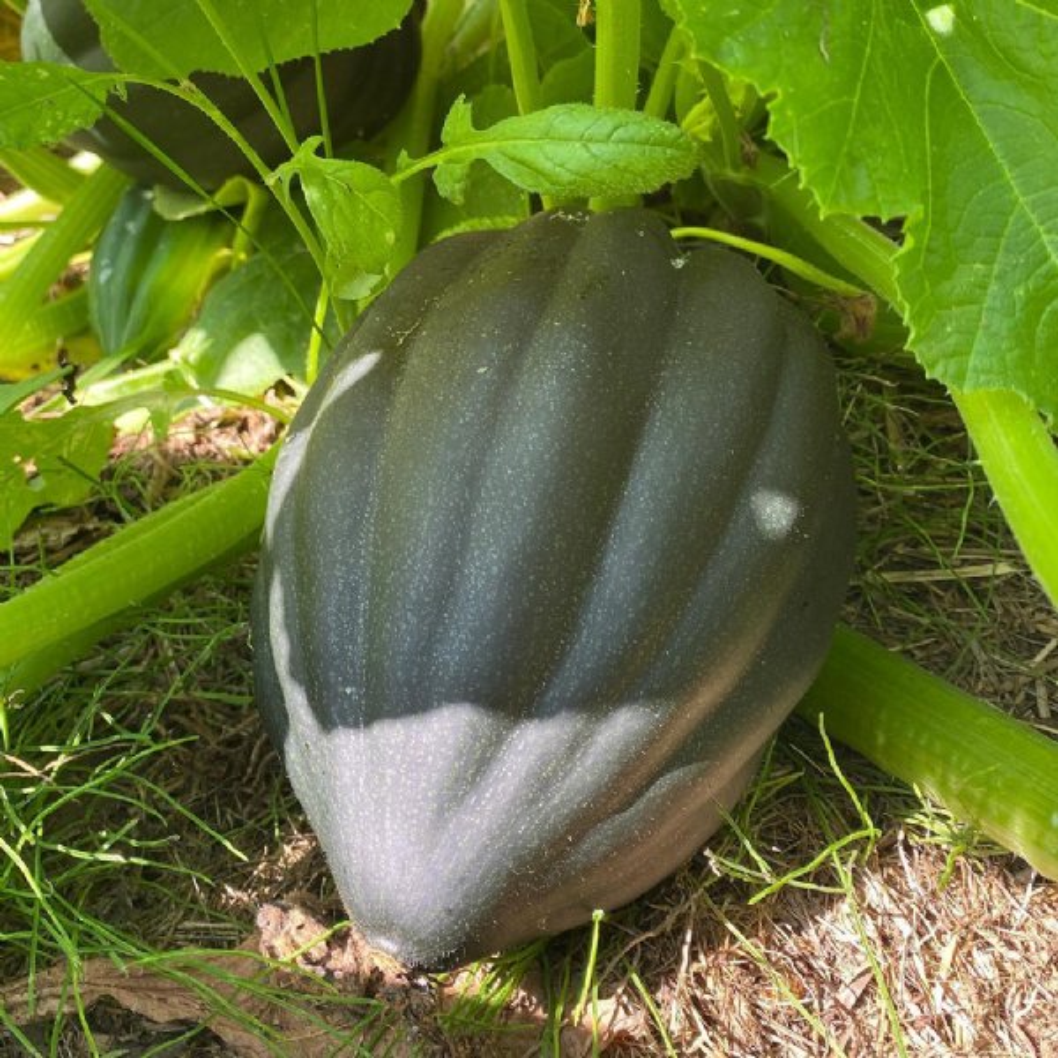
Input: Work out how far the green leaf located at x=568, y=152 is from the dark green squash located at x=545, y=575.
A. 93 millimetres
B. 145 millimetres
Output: A.
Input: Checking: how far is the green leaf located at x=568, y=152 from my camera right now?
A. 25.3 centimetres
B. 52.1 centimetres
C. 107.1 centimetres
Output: B.
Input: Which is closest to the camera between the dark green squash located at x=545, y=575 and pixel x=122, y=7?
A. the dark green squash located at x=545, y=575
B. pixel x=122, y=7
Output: A.
